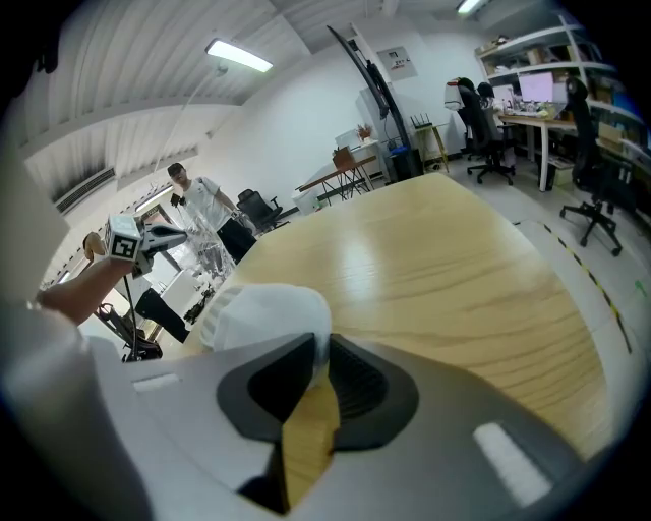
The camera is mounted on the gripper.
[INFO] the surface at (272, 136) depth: 260 cm
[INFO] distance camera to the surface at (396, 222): 24 cm
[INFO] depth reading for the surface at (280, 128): 248 cm
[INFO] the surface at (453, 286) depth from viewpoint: 12 cm
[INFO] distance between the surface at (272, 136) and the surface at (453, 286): 375 cm
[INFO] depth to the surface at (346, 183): 295 cm
